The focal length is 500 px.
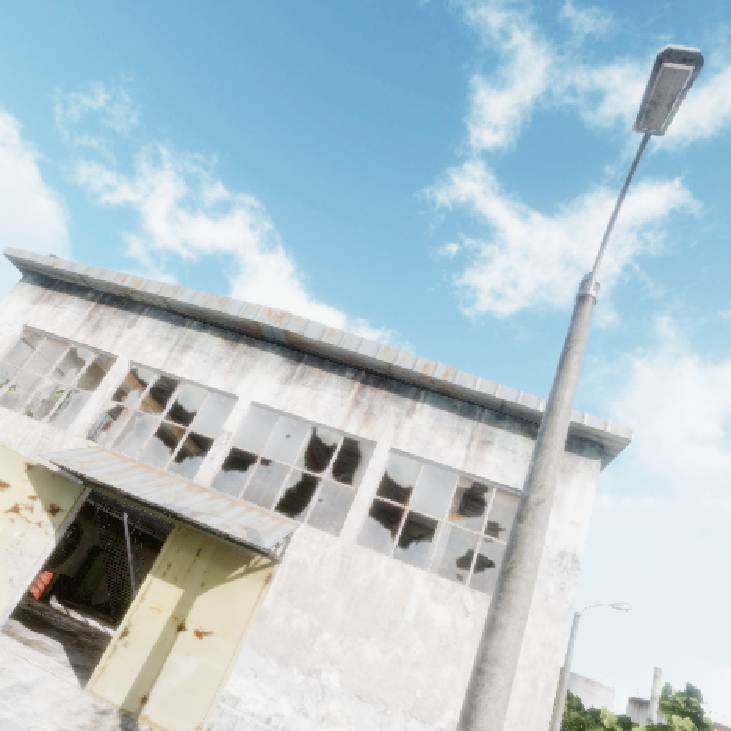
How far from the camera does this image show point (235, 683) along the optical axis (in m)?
10.1

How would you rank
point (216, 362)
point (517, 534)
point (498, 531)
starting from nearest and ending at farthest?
point (517, 534)
point (216, 362)
point (498, 531)

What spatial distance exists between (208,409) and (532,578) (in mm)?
19752

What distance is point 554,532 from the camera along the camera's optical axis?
1136cm

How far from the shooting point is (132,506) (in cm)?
1265

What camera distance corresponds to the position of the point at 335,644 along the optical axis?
10.4 metres

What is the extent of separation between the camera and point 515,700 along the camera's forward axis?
962cm

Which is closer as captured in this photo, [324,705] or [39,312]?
[324,705]

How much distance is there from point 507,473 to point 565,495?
142 centimetres

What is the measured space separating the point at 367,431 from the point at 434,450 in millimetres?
1818

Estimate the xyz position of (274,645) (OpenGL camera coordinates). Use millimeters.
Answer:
(-1976, -6161, -10445)

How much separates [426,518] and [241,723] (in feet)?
51.3

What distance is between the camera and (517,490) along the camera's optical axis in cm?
1206

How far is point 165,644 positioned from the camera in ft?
34.7

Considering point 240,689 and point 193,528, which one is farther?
point 193,528

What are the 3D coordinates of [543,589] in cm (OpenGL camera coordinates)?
(396, -500, -1072)

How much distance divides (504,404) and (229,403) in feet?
40.9

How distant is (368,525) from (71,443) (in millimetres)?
20613

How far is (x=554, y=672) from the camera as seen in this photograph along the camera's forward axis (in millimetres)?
9853

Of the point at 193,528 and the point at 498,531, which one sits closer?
the point at 193,528

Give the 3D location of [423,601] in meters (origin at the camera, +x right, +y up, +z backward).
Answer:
(1.30, -5.30, -10.74)

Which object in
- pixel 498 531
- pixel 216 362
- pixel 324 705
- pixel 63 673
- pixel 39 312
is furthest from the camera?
pixel 498 531

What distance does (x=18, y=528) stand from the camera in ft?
37.9
